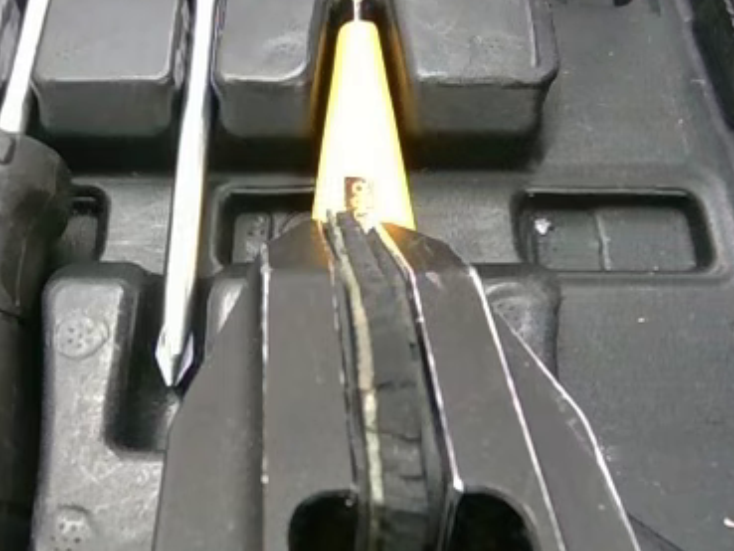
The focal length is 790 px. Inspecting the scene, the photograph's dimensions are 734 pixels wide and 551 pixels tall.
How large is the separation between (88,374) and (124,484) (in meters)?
0.014

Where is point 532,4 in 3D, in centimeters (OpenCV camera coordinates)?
(2.4, -4.0, 11.8)

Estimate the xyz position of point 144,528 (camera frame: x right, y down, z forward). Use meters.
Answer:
(-0.024, 0.027, 0.084)

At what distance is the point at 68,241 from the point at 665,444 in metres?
0.087

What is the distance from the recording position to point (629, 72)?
0.429 feet

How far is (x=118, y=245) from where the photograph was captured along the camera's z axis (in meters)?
0.111

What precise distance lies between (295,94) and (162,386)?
0.045m

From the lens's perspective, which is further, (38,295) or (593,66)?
(593,66)

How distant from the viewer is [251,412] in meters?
0.060

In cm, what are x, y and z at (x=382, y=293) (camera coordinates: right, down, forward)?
(0.1, 0.1, 6.8)

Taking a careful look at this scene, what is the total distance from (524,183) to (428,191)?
1.5cm

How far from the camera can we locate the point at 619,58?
0.433ft

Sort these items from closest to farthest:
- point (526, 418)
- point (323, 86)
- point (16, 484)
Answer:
1. point (526, 418)
2. point (16, 484)
3. point (323, 86)

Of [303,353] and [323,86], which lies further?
[323,86]

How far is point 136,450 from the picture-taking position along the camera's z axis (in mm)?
89

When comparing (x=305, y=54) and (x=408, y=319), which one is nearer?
(x=408, y=319)

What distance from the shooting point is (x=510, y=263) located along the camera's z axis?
106 mm

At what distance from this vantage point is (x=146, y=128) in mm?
112

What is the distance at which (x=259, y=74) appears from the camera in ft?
0.363

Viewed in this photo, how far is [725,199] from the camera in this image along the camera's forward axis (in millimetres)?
122

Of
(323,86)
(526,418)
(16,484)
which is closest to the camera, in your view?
(526,418)

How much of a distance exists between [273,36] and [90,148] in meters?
0.032

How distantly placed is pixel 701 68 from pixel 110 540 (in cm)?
11.4
